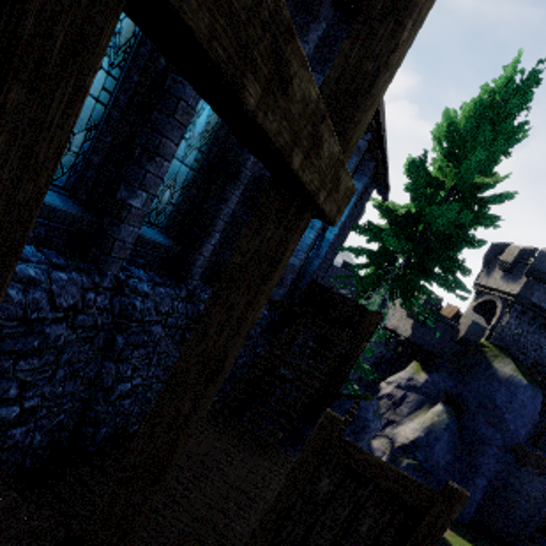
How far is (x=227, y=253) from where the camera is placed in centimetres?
1250

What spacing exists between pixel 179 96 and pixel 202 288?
5.09 meters

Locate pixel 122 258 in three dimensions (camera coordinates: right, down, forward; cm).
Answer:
(-214, -18, 790)

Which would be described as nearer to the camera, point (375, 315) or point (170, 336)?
point (170, 336)

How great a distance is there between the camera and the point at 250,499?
10098 mm

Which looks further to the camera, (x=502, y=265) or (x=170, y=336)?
(x=502, y=265)

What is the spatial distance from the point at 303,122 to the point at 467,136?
2159 centimetres

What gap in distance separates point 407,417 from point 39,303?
34611mm

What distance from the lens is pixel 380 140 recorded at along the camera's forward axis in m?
19.4

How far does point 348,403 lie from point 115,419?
42.5 feet

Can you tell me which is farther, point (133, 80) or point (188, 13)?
point (133, 80)

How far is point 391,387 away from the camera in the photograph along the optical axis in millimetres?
39250

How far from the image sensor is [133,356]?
9073mm

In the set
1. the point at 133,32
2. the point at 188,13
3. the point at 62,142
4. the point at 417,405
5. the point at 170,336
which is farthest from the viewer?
the point at 417,405

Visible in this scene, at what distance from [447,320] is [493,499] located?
39.7 feet

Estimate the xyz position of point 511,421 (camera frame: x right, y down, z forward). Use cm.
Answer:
(1499, 972, 3771)

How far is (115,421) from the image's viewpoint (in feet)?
30.6

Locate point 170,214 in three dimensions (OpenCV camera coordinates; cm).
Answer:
(-179, -95, 979)

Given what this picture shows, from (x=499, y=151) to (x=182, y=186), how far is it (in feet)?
52.0

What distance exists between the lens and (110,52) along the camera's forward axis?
6642 mm

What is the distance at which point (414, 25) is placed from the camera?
4.04m

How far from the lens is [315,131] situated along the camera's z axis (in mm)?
3049

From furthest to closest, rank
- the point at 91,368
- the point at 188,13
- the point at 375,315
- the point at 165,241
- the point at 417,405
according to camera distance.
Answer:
the point at 417,405 → the point at 375,315 → the point at 165,241 → the point at 91,368 → the point at 188,13
